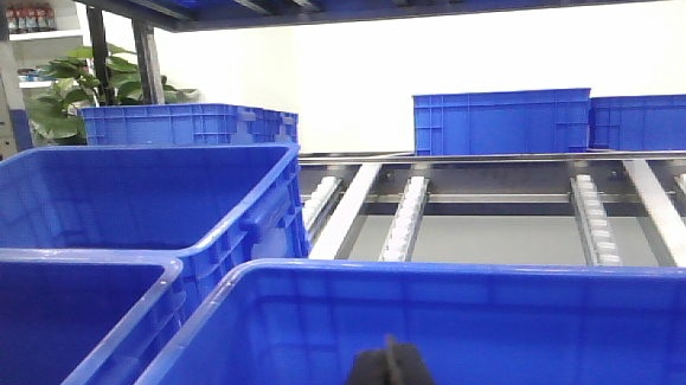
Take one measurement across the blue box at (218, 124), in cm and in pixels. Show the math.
Physical size ≈ 64.9 cm
Edges: (85, 124), (296, 124)
Size in pixels = 296 - 85 = 211 px
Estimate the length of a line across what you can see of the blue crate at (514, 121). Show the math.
Physical size ≈ 41.9 cm
Edges: (415, 126), (586, 120)
Size in pixels = sqrt((586 - 415)^2 + (126 - 120)^2) = 171 px
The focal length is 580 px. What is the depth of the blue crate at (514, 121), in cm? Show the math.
Depth = focal length * physical size / size in pixels = 580 * 41.9 / 171 = 142.1 cm
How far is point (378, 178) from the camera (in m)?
1.13
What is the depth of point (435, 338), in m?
0.49
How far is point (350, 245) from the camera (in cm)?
92.1
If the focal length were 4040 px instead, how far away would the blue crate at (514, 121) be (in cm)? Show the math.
Depth = focal length * physical size / size in pixels = 4040 * 41.9 / 171 = 989.9 cm
